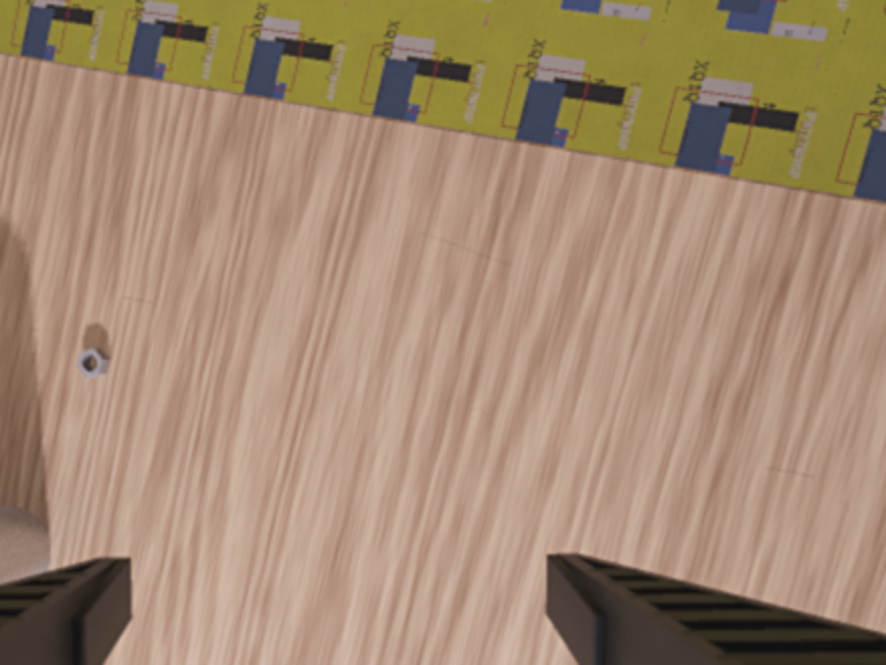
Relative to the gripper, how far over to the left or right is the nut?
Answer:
Left: 15.3 centimetres
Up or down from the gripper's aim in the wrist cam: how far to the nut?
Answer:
Up: 1.6 centimetres
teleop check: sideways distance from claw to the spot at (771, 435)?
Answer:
Right: 20.5 centimetres
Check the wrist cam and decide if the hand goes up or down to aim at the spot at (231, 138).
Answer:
Up
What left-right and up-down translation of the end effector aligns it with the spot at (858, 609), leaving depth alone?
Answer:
Right: 24.0 centimetres, then down: 8.7 centimetres
